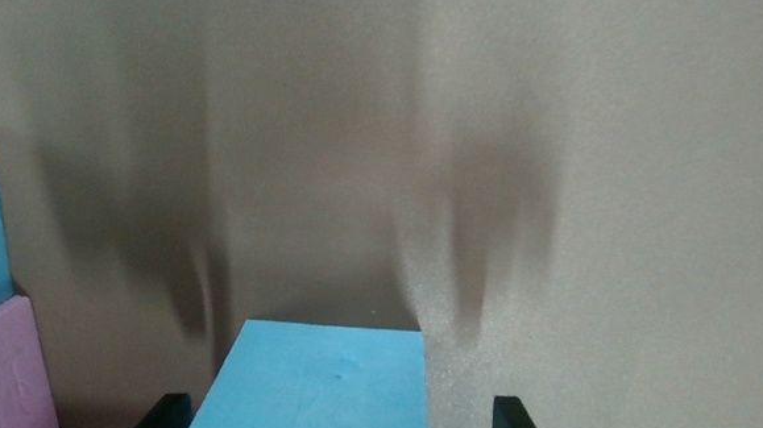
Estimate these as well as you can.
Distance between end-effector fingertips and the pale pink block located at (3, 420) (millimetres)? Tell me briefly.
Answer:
The pale pink block located at (3, 420) lies roughly 111 millimetres from the fingertips.
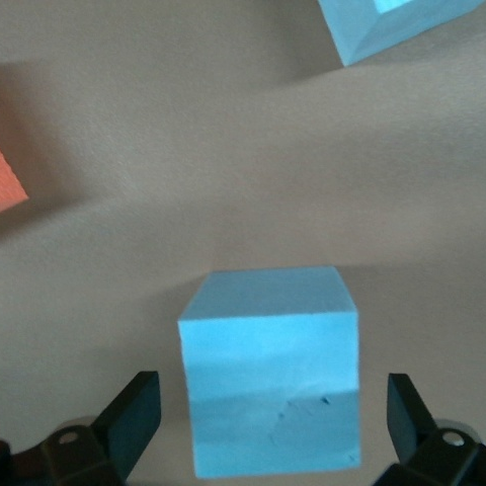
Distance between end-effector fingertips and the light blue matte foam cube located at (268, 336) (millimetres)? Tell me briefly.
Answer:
The light blue matte foam cube located at (268, 336) lies roughly 46 millimetres from the fingertips.
